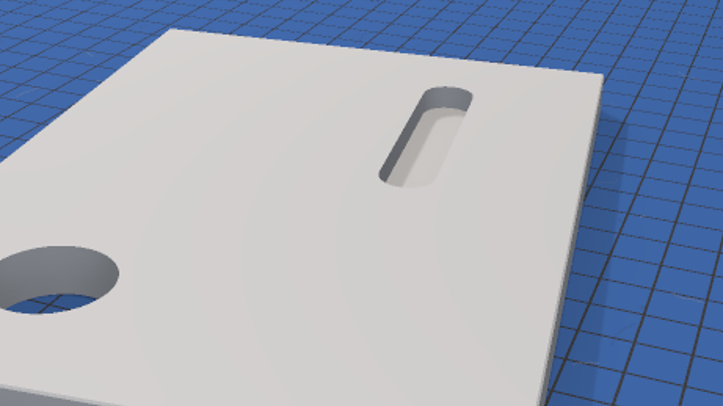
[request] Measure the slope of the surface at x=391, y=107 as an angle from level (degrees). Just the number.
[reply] 0
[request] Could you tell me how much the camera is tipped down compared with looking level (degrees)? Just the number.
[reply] 26
